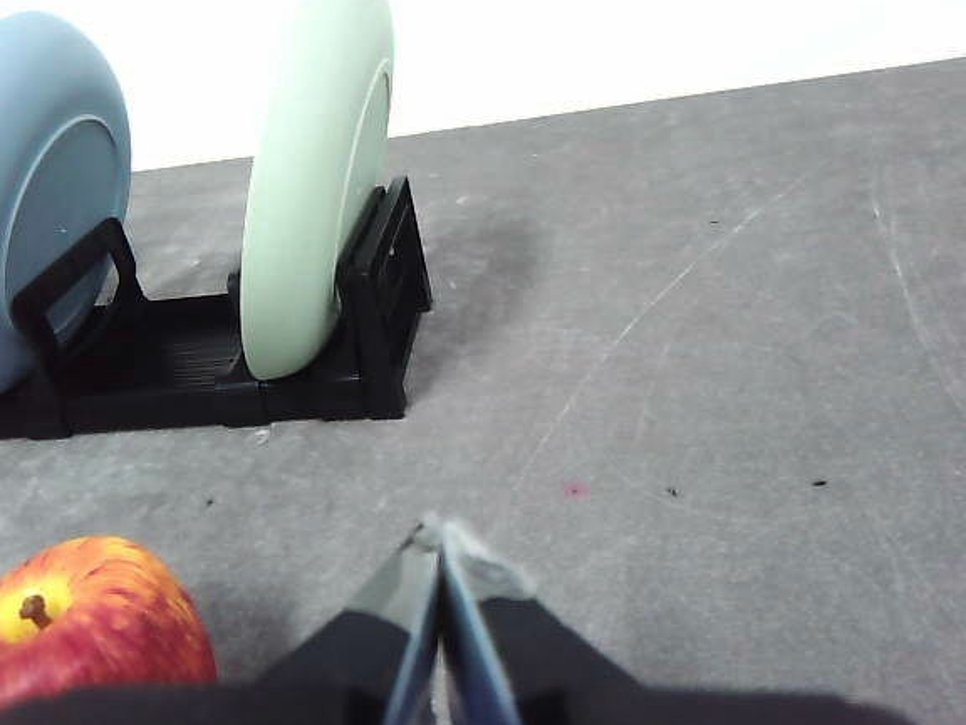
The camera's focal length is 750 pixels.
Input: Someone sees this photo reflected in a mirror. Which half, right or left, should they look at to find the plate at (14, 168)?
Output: Right
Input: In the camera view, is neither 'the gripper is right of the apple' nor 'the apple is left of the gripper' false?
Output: Yes
